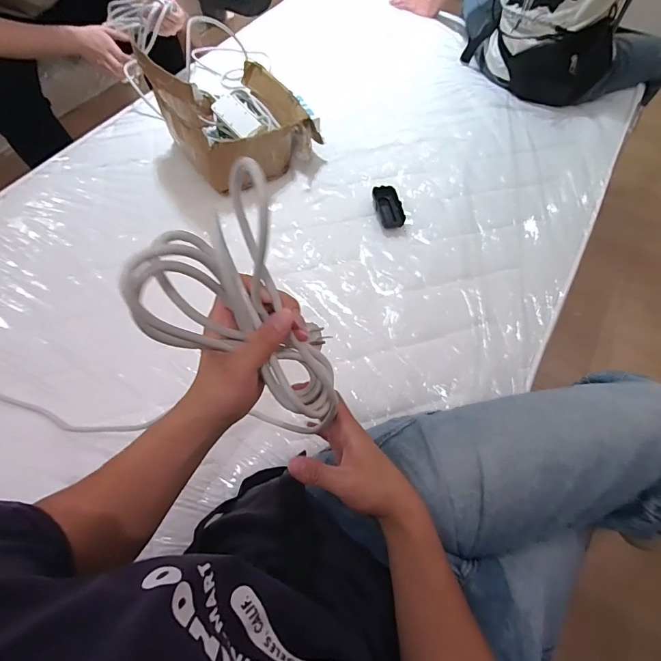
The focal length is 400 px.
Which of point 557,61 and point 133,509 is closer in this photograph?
point 133,509

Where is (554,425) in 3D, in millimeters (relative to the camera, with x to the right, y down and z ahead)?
(242, 102, 427)

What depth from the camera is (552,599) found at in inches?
17.19

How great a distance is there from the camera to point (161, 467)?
34.5cm

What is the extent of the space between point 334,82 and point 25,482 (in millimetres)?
1146

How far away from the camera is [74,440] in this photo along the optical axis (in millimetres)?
599

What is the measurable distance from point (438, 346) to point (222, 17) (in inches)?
73.43

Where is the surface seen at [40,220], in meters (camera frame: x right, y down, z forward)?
(-0.624, -0.237, 0.853)

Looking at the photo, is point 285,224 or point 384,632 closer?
point 384,632

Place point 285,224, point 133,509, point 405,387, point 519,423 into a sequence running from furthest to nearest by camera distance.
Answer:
point 285,224
point 405,387
point 519,423
point 133,509

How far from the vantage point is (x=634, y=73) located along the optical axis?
3.832 ft

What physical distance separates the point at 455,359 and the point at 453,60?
40.52 inches

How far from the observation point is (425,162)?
3.058 feet

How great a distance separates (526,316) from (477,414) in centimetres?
35.0

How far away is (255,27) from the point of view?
121.3 centimetres

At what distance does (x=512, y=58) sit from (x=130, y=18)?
1.030m

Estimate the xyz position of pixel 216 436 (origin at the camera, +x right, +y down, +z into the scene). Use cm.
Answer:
(-10.6, 9.8, 37.0)

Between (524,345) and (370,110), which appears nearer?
(524,345)

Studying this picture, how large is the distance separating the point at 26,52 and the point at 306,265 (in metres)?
1.014

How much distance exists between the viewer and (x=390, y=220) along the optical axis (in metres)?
0.843

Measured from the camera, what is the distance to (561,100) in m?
1.042

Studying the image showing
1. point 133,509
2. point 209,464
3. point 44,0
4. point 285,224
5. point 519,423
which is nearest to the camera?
point 133,509

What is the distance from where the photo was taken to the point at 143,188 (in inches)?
34.40
